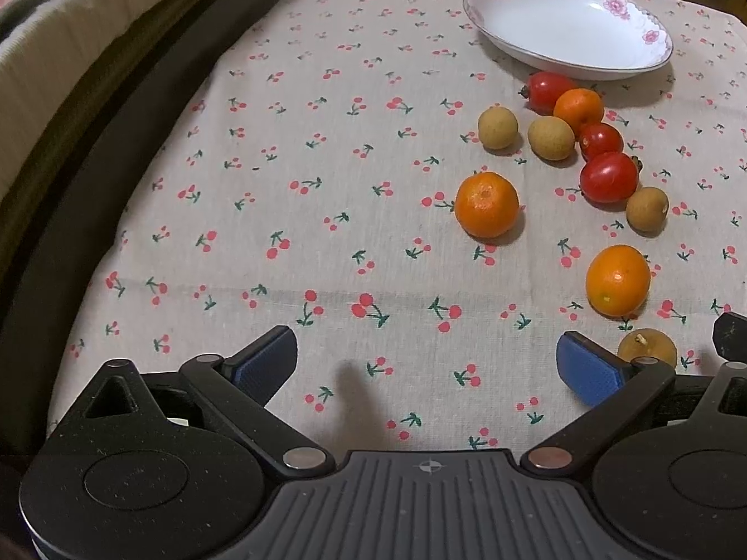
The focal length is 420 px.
> Looking at the picture, what's the actual width of the orange at (488, 208)?
About 34 mm.
> Between the white flowered plate and the cherry-print cloth, which is nearer the lens?
The cherry-print cloth.
> Measure the straight-line distance from the orange at (488, 208) to the white flowered plate at (565, 24).
About 249 mm.
> How do the tan fruit at (646, 341) and the orange at (488, 208) compare, which is closer to the camera?
The tan fruit.
> Say how far the cherry-print cloth at (296, 198) is from the tan fruit at (646, 341).
About 205 mm.
